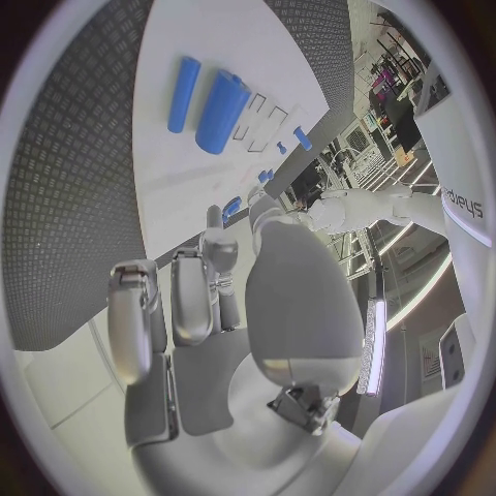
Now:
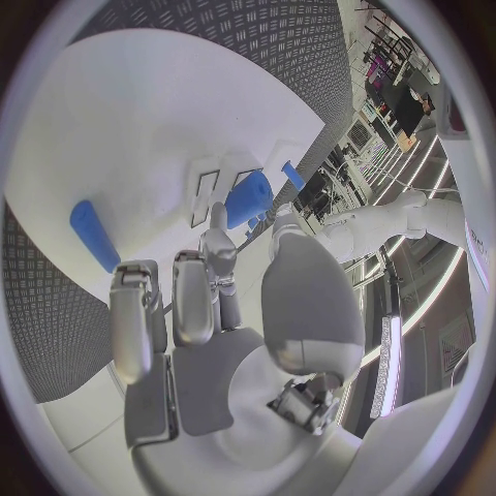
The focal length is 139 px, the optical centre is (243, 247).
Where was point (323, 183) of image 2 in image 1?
[319, 179]
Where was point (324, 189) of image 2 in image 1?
[319, 184]
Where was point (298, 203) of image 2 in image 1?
[292, 193]
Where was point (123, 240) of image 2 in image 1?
[186, 116]
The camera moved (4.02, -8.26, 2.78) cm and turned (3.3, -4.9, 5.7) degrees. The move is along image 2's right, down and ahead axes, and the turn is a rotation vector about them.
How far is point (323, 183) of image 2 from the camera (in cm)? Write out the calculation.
Match in image 1: (319, 179)
Lens distortion: too large to triangulate
Depth ≈ 150.4 cm
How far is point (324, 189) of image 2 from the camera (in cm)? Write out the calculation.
Match in image 1: (319, 184)
Lens distortion: too large to triangulate
Depth ≈ 151.8 cm
